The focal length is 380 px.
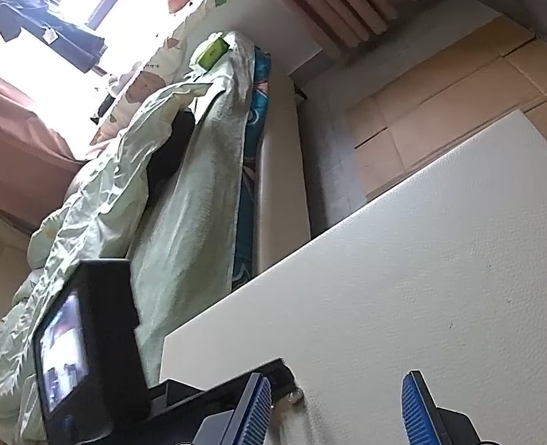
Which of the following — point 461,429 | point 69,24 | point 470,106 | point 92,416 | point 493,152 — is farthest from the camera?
point 69,24

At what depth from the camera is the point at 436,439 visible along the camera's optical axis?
0.233 ft

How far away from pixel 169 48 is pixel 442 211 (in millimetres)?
1708

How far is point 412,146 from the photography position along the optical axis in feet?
3.226

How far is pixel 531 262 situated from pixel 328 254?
162 mm

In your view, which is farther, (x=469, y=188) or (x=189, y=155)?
(x=189, y=155)

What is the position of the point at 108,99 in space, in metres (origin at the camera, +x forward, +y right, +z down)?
(2.174, -1.049, -0.794)

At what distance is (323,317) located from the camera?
0.270 m

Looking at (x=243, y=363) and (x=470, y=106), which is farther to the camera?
(x=470, y=106)

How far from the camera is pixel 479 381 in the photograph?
158 mm

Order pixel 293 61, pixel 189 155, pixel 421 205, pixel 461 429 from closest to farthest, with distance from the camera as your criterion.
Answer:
1. pixel 461 429
2. pixel 421 205
3. pixel 189 155
4. pixel 293 61

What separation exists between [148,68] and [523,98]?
5.145 ft

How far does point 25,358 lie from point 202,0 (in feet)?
4.932

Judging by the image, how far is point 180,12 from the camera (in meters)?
1.946

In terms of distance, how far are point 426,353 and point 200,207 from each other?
531mm

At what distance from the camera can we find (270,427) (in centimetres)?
25.2

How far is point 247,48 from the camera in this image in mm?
1395

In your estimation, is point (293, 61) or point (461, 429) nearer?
point (461, 429)

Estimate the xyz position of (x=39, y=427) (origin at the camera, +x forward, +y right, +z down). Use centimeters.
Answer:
(79.1, -67.0, 50.9)

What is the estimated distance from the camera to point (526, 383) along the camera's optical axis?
13.8 centimetres

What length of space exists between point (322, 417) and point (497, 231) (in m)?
0.161

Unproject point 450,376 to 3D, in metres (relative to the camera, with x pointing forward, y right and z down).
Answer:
(0.173, 0.092, 0.079)

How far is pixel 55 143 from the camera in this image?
69.02 inches
